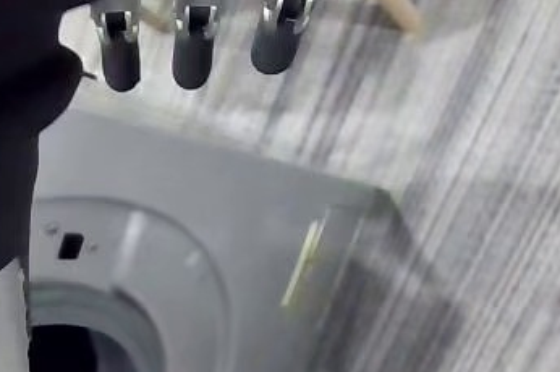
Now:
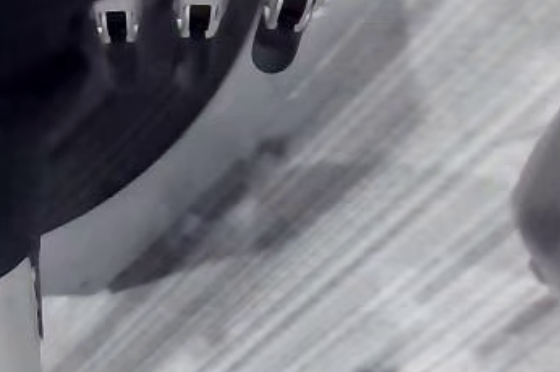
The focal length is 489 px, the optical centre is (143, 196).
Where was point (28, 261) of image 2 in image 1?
on the gripper
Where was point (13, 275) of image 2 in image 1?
on the gripper
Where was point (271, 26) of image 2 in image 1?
on the gripper
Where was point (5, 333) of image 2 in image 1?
on the gripper
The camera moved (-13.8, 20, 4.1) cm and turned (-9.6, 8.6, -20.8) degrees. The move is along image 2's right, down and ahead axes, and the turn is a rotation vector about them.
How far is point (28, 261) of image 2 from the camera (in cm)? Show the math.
Match in image 1: it moves with the camera, so can't triangulate
Depth ≈ 6.5 cm
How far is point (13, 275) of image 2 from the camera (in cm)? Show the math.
Match in image 1: it moves with the camera, so can't triangulate
Depth ≈ 6.3 cm
